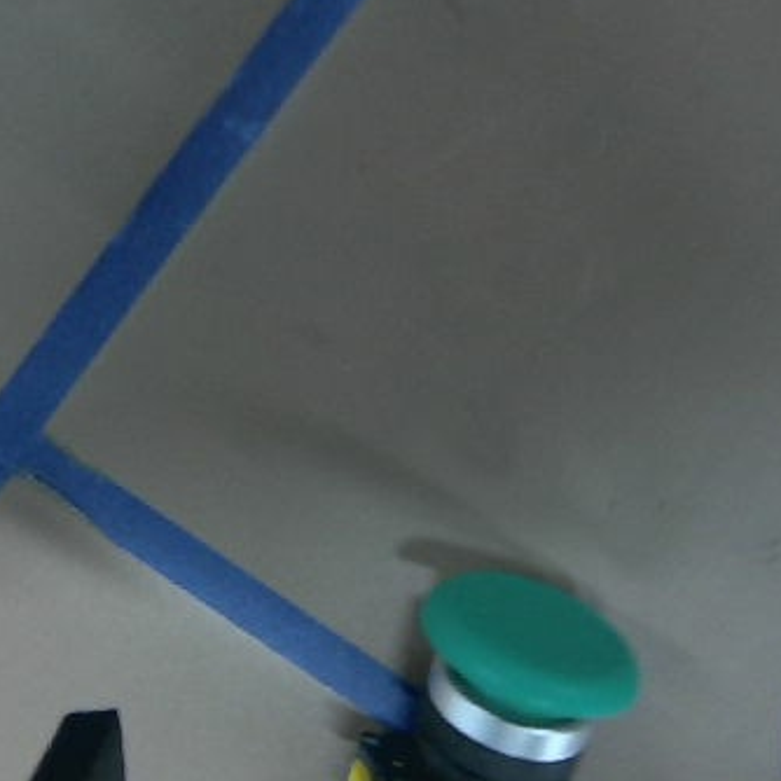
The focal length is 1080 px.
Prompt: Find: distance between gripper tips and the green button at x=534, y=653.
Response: roughly 3.5 centimetres

